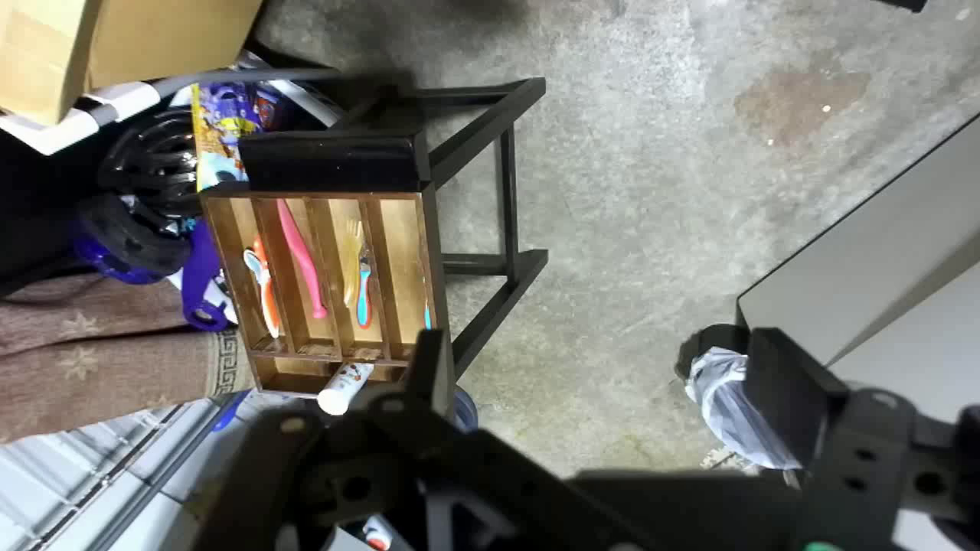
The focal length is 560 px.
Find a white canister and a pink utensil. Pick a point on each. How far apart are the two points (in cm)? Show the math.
White canister: pixel (348, 379), depth ≈ 76.3 cm
Pink utensil: pixel (294, 239), depth ≈ 71.9 cm
Offset across the image ≈ 19.6 cm
Depth offset = 76.3 − 71.9 = 4.4 cm
Distance = √(offset across the image² + depth offset²) = √(19.6² + 4.4²) = 20.1 cm
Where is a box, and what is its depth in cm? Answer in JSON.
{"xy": [80, 44], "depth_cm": 62.5}
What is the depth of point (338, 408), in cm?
74.3
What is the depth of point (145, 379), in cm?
128.0
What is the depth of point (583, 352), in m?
1.535
